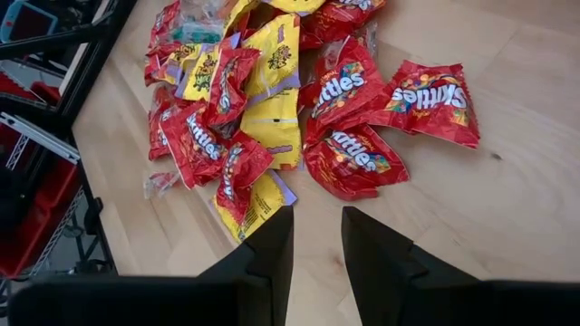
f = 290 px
The point at <184, 26> sits 39.0 cm from the camera.
The segment joining the point at <19, 184> and the point at <149, 159> has a length of 50.1 cm.
distance from the point at <216, 122> to the point at <184, 26> is roughly 19.1 cm
The estimated distance from the point at <526, 112> to the point at <28, 184> is 88.9 cm.
By my estimate, the point at <149, 159> is 40.9 cm from the camera.
Measured from the camera, the closer of the point at <216, 122> and the point at <28, 184> is the point at <216, 122>.
